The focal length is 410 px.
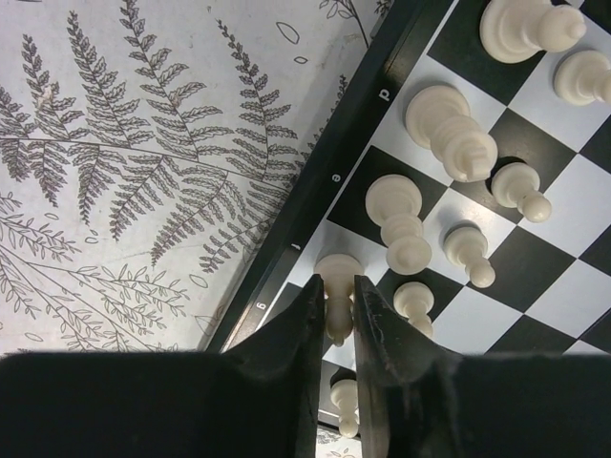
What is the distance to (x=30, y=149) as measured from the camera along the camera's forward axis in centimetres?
16.0

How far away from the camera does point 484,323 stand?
169mm

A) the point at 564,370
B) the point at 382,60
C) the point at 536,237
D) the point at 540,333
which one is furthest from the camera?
the point at 540,333

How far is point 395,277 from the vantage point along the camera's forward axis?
0.160 m

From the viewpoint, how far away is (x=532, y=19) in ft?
0.323

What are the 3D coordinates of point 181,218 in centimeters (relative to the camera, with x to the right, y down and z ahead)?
(-4.9, -0.4, 17.1)

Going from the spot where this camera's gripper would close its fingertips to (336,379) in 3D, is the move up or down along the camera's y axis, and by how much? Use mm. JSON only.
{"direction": "down", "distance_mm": 49}

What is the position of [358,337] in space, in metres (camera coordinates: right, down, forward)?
(0.018, 0.036, 0.136)

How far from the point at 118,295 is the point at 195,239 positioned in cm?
4.8

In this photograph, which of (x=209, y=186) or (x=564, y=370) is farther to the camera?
(x=209, y=186)

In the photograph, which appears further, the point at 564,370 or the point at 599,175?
the point at 599,175

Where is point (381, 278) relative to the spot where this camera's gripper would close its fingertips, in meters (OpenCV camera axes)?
(0.017, -0.001, 0.012)

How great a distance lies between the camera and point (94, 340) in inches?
8.12

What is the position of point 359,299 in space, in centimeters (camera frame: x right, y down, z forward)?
(1.6, 2.1, 12.0)

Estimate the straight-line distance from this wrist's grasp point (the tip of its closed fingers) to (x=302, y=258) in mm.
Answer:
19

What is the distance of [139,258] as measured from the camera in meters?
0.182

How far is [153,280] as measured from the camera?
0.614 feet

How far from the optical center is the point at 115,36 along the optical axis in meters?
0.140

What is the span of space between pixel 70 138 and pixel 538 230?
0.576ft

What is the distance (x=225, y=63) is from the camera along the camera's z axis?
0.141m

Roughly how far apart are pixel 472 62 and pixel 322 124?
2.14 inches

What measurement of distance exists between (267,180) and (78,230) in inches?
3.22

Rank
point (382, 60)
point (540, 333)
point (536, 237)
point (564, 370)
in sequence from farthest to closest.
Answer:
point (540, 333)
point (536, 237)
point (382, 60)
point (564, 370)

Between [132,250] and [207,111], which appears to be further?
[132,250]

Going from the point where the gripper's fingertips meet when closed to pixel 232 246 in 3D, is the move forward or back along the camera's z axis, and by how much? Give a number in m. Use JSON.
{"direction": "forward", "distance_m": 0.028}

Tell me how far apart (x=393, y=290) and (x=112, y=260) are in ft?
0.393

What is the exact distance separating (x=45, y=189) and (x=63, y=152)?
1.9 cm
